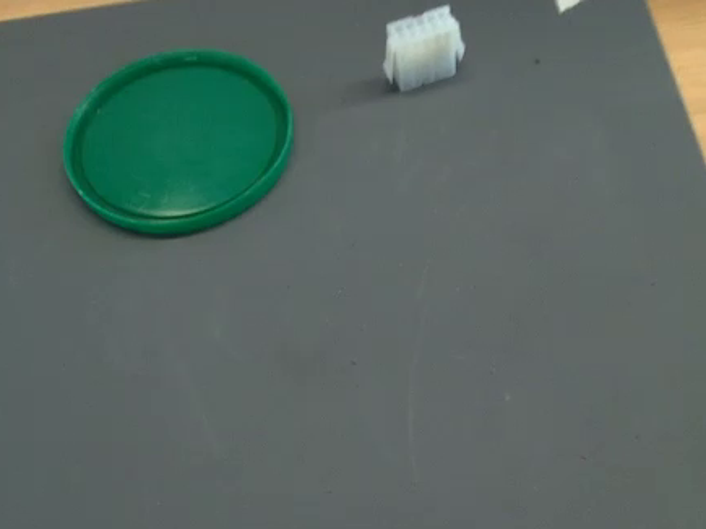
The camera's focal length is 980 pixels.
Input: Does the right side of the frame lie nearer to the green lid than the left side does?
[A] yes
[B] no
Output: B
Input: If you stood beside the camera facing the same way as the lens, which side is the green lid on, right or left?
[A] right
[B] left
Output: B
